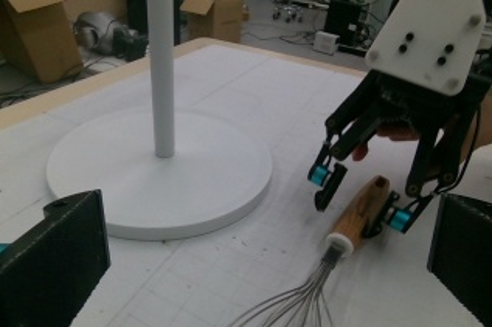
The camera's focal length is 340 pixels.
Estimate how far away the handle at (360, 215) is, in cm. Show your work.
Physical size ≈ 2.2 cm
Edges: (347, 207), (372, 222)
Size in the image = √((372 − 347)² + (222 − 207)²) = 29 px
Distance from the camera = focal length × physical size / size in the image = 340 × 2.2 / 29 = 25.8 cm
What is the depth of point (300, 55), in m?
2.828
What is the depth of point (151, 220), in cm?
25.1
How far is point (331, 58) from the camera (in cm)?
285.1
